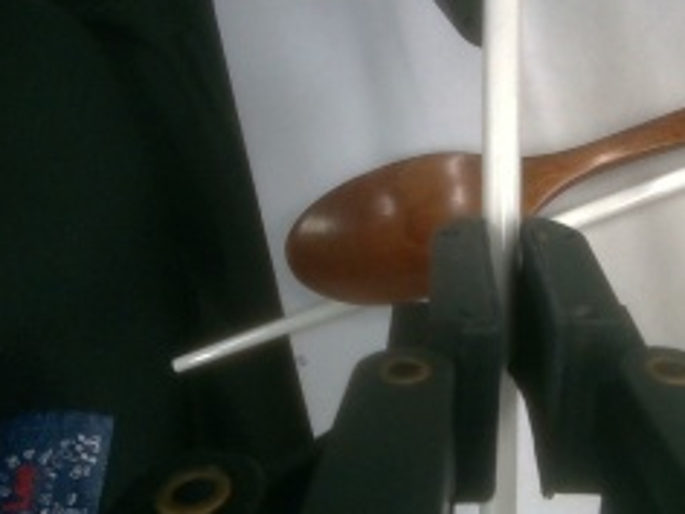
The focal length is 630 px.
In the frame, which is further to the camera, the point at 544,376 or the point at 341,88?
the point at 341,88

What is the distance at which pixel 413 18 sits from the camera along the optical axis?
0.619 ft

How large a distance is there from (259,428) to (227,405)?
0.020 meters

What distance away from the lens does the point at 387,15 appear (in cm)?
19.1

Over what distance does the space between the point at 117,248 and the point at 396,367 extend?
17.8 cm

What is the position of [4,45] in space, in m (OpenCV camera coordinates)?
(-0.117, -0.075, 0.239)

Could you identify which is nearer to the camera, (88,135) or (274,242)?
(274,242)

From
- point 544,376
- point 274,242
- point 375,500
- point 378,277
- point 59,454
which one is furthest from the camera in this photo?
point 59,454

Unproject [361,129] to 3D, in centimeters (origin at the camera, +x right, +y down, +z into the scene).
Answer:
(0.6, -3.9, 19.0)

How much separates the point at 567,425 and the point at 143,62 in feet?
0.815

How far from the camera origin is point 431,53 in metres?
0.187

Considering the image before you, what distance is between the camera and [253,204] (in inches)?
7.74

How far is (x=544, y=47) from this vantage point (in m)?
0.180

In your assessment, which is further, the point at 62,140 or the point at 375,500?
the point at 62,140

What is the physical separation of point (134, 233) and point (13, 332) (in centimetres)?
4.7

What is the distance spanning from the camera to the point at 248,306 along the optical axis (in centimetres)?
20.0

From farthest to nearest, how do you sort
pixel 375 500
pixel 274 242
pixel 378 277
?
pixel 274 242 > pixel 378 277 > pixel 375 500

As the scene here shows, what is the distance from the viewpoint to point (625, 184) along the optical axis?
173mm

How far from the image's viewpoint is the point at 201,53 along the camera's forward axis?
0.873 ft

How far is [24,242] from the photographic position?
21.8cm

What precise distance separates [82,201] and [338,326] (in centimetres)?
10.2

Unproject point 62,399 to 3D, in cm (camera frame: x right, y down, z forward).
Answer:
(-8.8, 4.5, 22.1)
